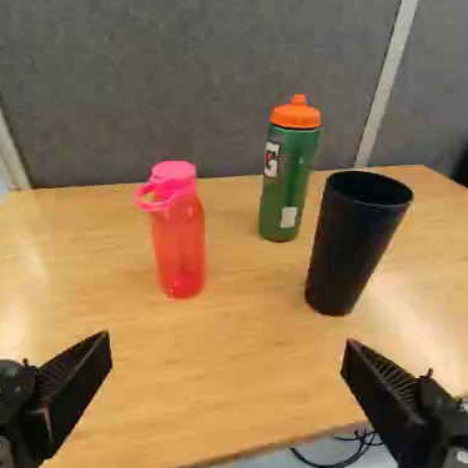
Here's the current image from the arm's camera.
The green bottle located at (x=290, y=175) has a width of 7.0 cm.
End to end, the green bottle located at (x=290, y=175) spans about 21.9 cm.
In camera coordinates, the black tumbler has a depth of 32.0 cm.
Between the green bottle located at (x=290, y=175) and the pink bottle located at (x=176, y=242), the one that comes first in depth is the pink bottle.
